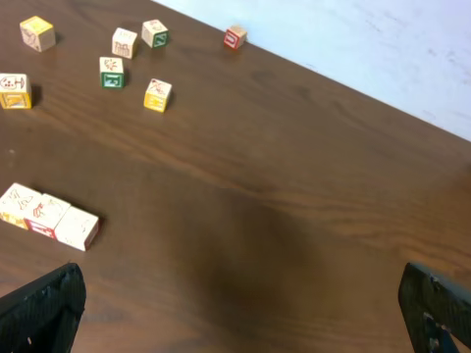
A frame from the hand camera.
what sideways move puts the gripper in line with the whitish block located at x=20, y=199? In cm, please. Just the number. Use signs: + is right.
-21
